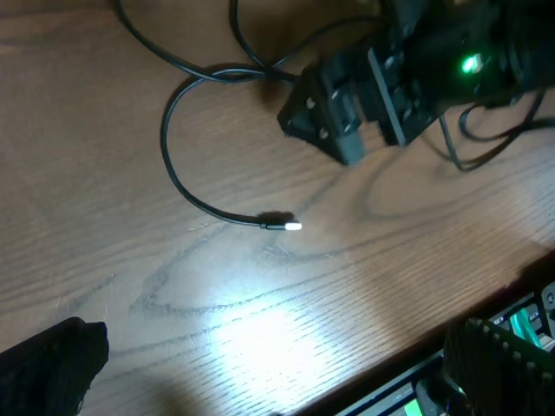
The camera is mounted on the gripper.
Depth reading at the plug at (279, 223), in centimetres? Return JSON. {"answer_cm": 33.8}
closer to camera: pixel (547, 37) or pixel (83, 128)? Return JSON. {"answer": "pixel (547, 37)"}
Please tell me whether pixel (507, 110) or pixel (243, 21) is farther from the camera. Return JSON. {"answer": "pixel (507, 110)"}
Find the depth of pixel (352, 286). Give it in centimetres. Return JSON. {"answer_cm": 36.6}
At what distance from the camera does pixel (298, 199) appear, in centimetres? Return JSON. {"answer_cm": 34.1}
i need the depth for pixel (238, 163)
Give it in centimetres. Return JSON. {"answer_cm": 32.3}
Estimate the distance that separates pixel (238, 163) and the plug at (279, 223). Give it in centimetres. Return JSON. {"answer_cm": 6.4}
